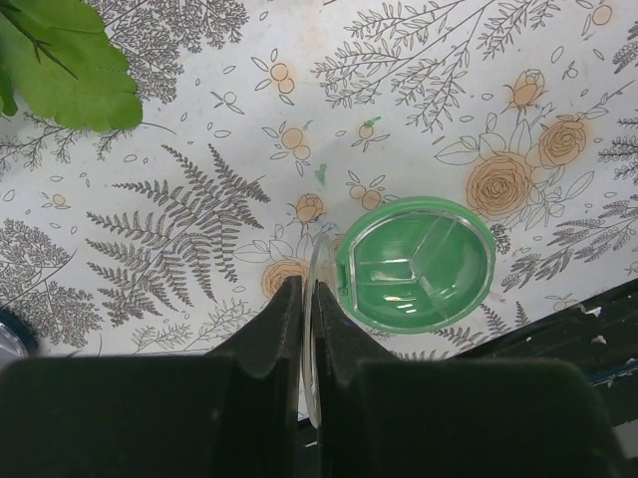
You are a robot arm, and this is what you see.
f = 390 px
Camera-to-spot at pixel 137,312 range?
around 11.1 in
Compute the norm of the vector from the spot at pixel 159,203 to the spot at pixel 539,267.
around 9.9 in
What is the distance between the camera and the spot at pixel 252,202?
around 9.7 in
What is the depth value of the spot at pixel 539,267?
around 10.2 in
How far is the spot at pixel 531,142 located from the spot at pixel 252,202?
around 6.7 in
